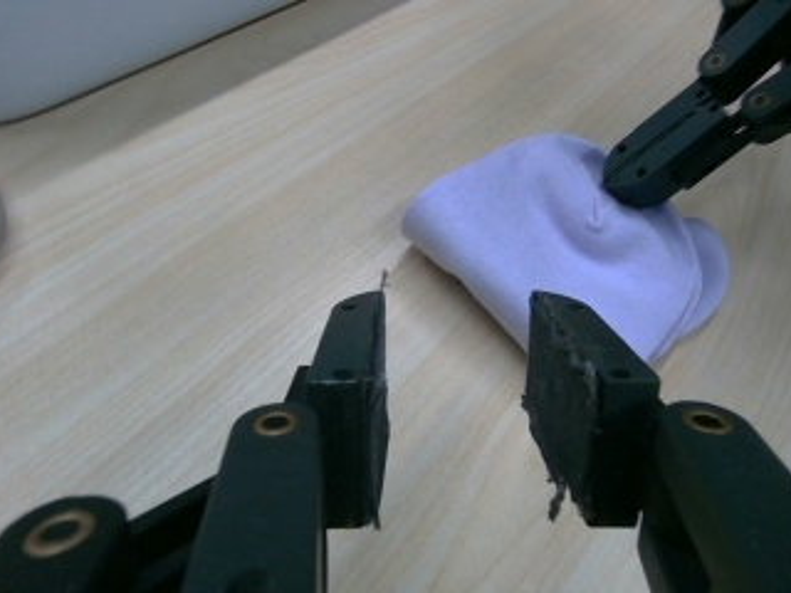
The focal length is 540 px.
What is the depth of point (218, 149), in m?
0.200
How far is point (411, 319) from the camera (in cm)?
17.4
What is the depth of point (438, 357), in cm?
16.9
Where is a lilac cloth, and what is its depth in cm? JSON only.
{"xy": [517, 223], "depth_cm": 17.5}
